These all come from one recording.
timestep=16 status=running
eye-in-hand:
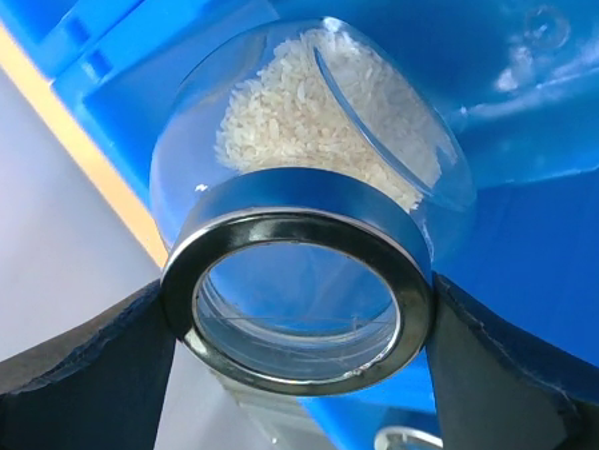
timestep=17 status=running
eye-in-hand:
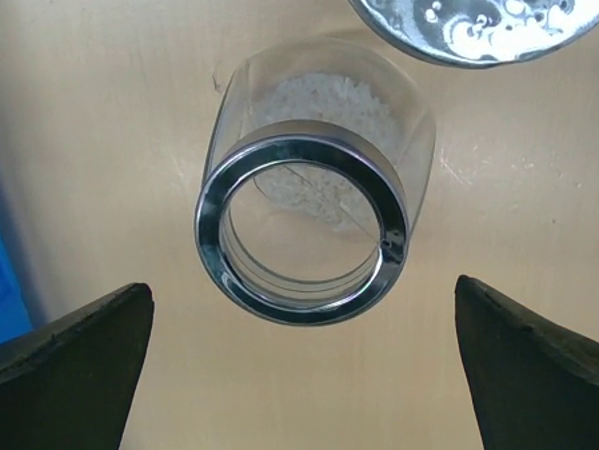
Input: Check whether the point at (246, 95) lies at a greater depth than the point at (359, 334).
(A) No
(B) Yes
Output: A
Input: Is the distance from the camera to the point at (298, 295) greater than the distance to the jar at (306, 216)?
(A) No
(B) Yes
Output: A
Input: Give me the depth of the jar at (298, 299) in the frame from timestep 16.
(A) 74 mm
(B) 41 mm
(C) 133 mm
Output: C
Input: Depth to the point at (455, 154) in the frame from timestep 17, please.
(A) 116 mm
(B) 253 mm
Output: B
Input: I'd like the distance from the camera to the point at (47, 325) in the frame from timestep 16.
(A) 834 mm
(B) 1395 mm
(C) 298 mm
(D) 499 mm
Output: D
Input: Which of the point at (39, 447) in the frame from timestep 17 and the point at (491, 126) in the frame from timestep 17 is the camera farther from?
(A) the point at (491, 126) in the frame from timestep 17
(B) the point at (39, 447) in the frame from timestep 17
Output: A
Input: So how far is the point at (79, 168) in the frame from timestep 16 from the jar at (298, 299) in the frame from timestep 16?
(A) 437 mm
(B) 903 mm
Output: A
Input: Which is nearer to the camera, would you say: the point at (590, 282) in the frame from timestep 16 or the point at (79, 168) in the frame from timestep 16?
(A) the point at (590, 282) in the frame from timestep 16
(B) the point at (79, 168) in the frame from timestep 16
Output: A
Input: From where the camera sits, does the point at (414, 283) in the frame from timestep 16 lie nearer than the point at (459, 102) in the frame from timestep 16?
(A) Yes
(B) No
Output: A
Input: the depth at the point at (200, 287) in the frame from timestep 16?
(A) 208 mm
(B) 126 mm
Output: B
